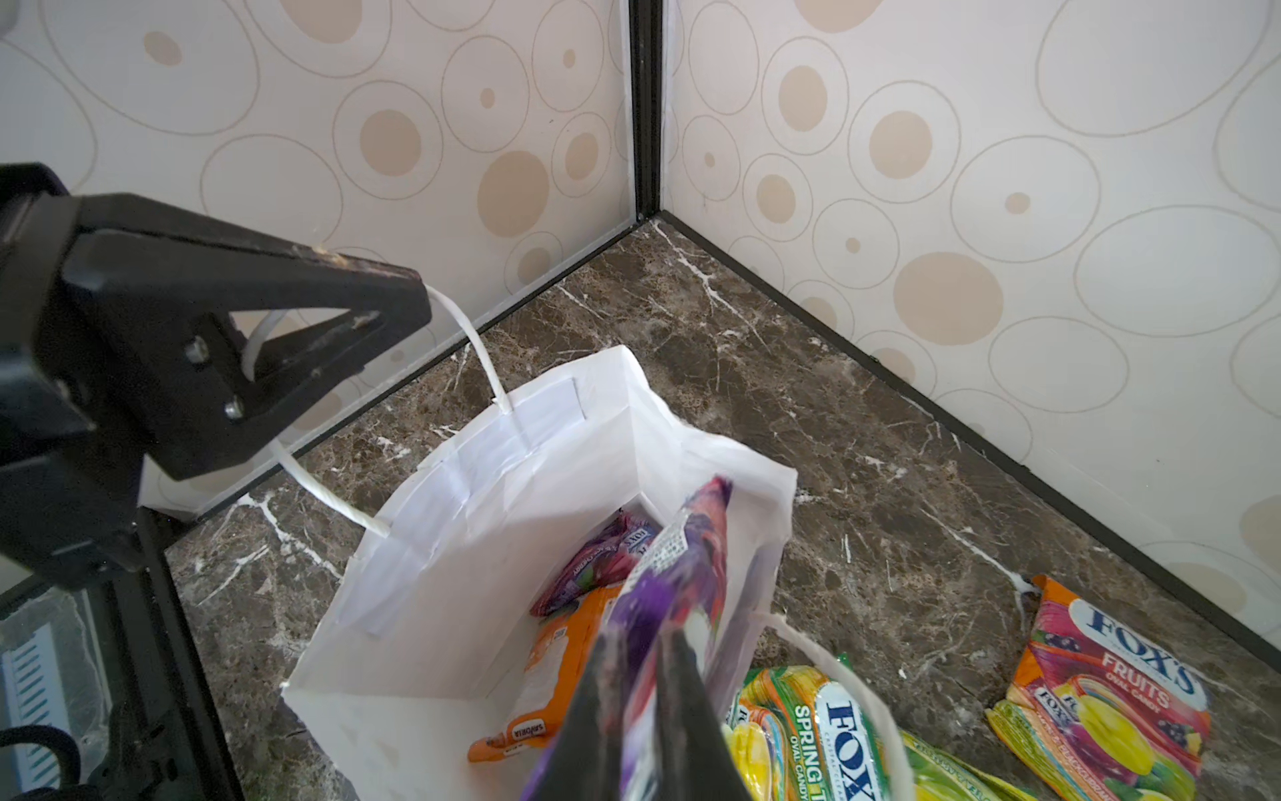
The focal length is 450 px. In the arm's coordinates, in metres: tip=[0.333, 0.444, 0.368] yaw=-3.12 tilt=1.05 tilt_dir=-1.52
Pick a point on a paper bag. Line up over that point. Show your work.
Paper bag: pixel (429, 528)
Going straight down, the gripper lands at: (635, 652)
Offset right in the picture: about -0.108 m
Offset up in the picture: about 0.062 m
Picture right, in the arm's axes = (cos(yaw), sin(yaw)) = (cos(-3.12), sin(-3.12)) = (-1.000, -0.022)
Picture up, in the arm's axes = (-sin(yaw), cos(yaw)) = (0.022, -1.000)
Move = offset right * picture right + offset up * picture up = -0.108 * (-1.000, -0.022) + 0.062 * (0.022, -1.000) = (0.109, -0.060) m
Target = tip + move = (0.333, 0.444) + (0.109, -0.060) = (0.442, 0.384) m
Length of the move = sqrt(0.109^2 + (-0.060)^2) = 0.124 m
Already lined up (within 0.02 m)? 0.124 >= 0.02, so no
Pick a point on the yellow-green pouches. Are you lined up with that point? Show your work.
Yellow-green pouches: pixel (824, 728)
Going straight down, the gripper lands at: (635, 652)
Offset right in the picture: about 0.132 m
Offset up in the picture: about -0.020 m
Picture right, in the arm's axes = (cos(yaw), sin(yaw)) = (cos(-3.12), sin(-3.12)) = (-1.000, -0.022)
Picture up, in the arm's axes = (-sin(yaw), cos(yaw)) = (0.022, -1.000)
Move = offset right * picture right + offset up * picture up = 0.132 * (-1.000, -0.022) + (-0.020) * (0.022, -1.000) = (-0.132, 0.017) m
Target = tip + move = (0.333, 0.444) + (-0.132, 0.017) = (0.201, 0.461) m
Length of the move = sqrt((-0.132)^2 + 0.017^2) = 0.133 m
Lined up (within 0.02 m)? 0.133 >= 0.02, so no
